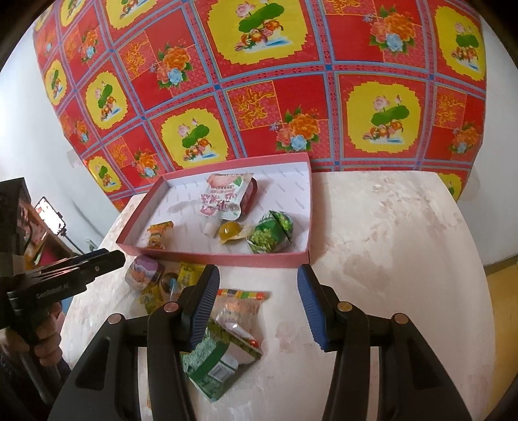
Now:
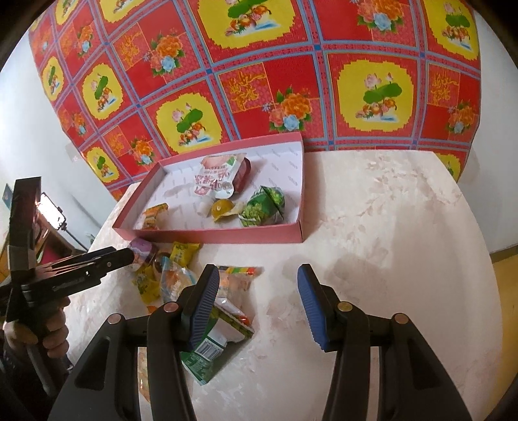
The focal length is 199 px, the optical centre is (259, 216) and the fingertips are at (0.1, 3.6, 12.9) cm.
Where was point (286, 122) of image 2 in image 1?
[293, 142]
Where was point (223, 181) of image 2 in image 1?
[230, 202]
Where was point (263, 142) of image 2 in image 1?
[269, 161]
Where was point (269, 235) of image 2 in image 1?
[278, 261]
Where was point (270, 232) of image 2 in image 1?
[280, 259]
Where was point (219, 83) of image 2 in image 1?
[227, 100]
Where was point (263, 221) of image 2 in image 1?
[273, 249]
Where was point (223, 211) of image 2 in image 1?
[231, 235]
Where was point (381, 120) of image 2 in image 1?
[387, 142]
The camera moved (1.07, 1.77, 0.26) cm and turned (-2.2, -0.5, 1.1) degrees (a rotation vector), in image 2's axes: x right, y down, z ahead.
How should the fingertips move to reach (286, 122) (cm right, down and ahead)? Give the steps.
Match in image 1: (293, 142)
Lens distortion: too large to triangulate
Depth: about 26.5 cm
Right of the camera: about 4.0 cm
Down from the camera: about -13.7 cm
From the fingertips = (right, down, depth) - fingertips = (4.0, -13.7, 26.5) - (0.1, 3.6, 12.9) = (3.9, -17.3, 13.6) cm
Is that point where the fingertips would close? no
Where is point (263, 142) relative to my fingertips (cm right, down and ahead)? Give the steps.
Match in image 1: (269, 161)
Lens distortion: too large to triangulate
Depth: about 29.4 cm
Right of the camera: about 0.5 cm
Down from the camera: about -11.5 cm
From the fingertips = (right, down, depth) - fingertips = (0.5, -11.5, 29.4) - (0.1, 3.6, 12.9) = (0.4, -15.1, 16.5) cm
Is that point where the fingertips would close? no
